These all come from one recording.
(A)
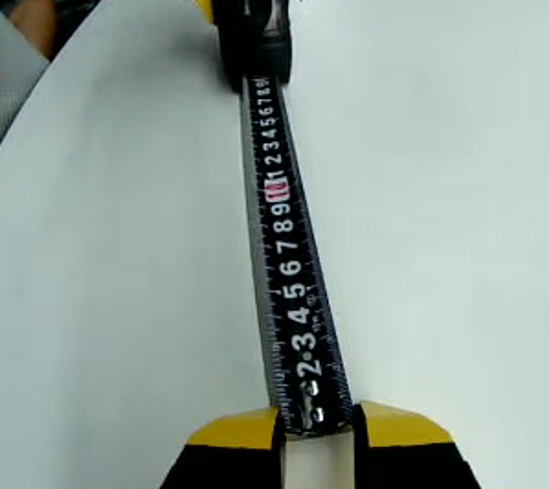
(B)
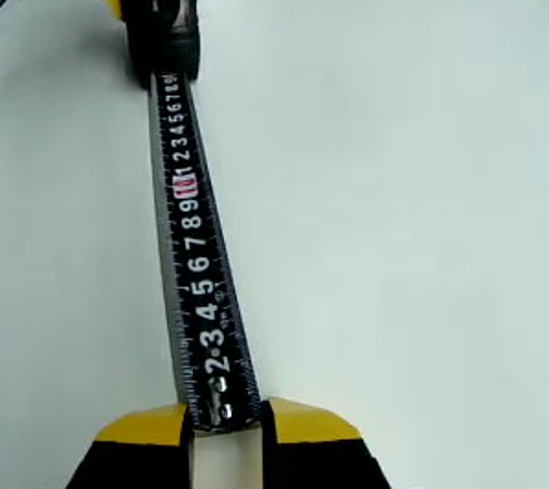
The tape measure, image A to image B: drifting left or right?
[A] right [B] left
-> [B] left
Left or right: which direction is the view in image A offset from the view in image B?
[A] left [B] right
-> [A] left
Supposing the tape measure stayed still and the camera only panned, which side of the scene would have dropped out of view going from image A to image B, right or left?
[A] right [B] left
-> [B] left
